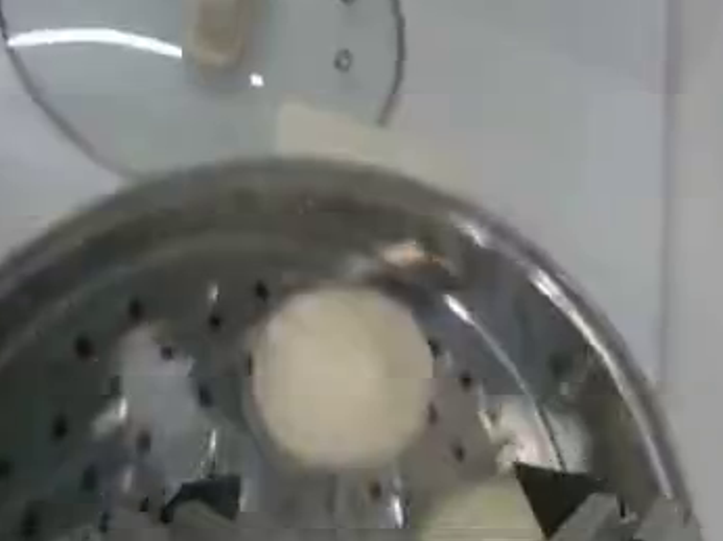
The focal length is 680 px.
(1) Give me the width of the baozi at pixel (339, 370), please. Measure in millimeters.
Solution: 71mm
(2) Checking: how far is the baozi at pixel (339, 370) from my camera right now (millimeters)?
Solution: 251mm
